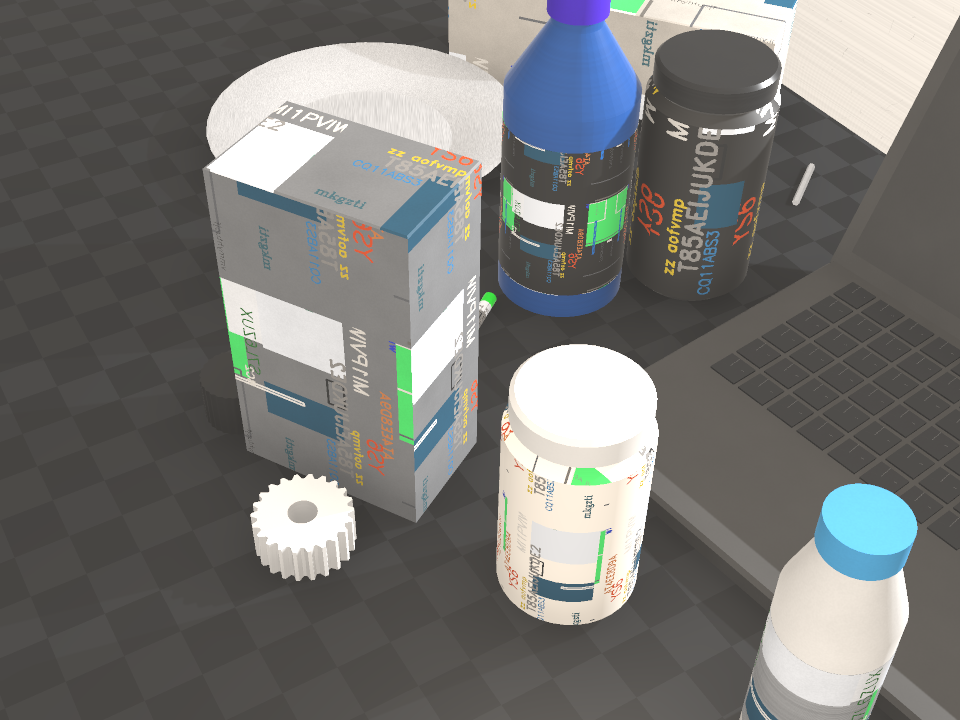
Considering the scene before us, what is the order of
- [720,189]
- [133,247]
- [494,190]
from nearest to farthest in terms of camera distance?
1. [720,189]
2. [133,247]
3. [494,190]

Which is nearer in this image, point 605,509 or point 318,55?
point 605,509

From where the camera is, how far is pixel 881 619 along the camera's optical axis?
418mm

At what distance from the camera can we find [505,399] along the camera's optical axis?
0.642 m

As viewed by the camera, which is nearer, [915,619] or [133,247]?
[915,619]

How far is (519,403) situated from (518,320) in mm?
212

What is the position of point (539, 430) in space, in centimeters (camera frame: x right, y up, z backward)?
(2.2, -2.6, -47.0)

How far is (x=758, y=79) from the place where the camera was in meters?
0.617

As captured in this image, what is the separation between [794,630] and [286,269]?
24.0cm

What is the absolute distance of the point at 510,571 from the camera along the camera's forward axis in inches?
20.91

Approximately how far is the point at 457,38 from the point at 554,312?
0.843 ft

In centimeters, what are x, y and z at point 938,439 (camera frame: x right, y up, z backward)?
(21.8, -3.8, -60.8)

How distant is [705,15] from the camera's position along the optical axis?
79.1cm

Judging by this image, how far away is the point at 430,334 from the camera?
521 millimetres

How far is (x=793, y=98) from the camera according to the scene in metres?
0.860

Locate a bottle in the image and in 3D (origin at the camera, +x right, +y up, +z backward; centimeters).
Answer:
[836,612], at (11.7, -8.3, -41.7)

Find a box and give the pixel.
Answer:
(351, 302)

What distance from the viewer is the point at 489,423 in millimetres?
629

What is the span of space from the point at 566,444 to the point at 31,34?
0.624 meters
